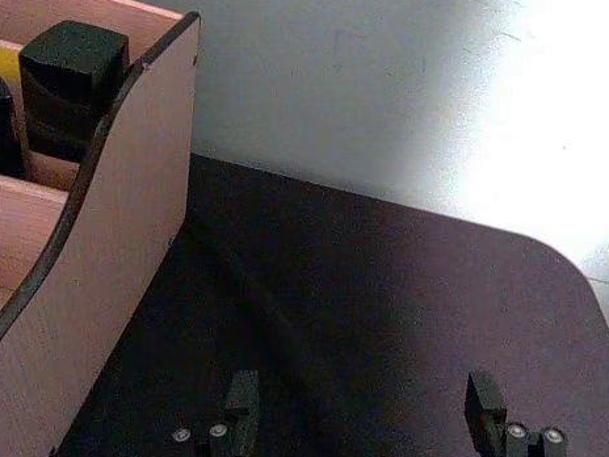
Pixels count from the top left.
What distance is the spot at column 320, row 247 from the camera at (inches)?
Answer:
13.8 inches
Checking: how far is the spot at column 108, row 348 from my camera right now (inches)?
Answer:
10.2 inches
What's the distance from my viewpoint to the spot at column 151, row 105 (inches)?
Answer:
8.9 inches
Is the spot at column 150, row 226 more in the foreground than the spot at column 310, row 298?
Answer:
Yes
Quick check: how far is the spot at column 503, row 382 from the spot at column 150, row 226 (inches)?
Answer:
8.6 inches
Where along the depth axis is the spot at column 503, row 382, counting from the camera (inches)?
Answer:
11.7 inches
